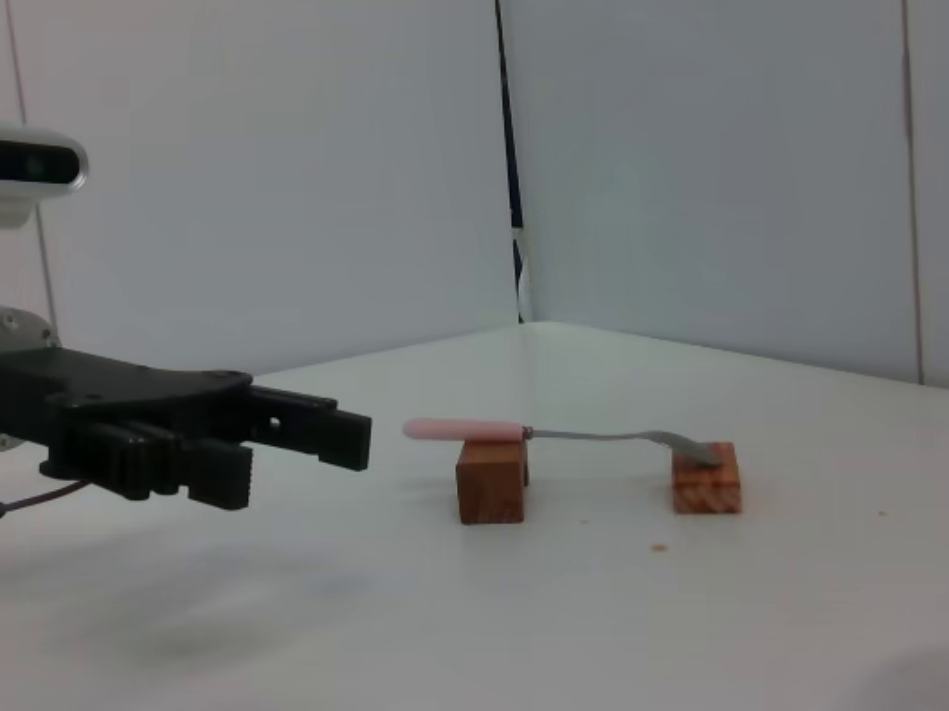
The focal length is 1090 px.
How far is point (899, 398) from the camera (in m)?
0.649
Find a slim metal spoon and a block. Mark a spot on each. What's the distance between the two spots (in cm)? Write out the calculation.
Slim metal spoon: at (427, 431), depth ~ 53.9 cm
Block: at (703, 490), depth ~ 48.7 cm
Gap across the image ~ 12.4 cm
Depth gap = 53.9 - 48.7 = 5.2 cm
Straight-line distance = sqrt(gap across the image**2 + depth gap**2) = sqrt(12.4**2 + 5.2**2) = 13.4 cm
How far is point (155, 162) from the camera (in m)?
0.841
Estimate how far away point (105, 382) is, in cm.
39.3
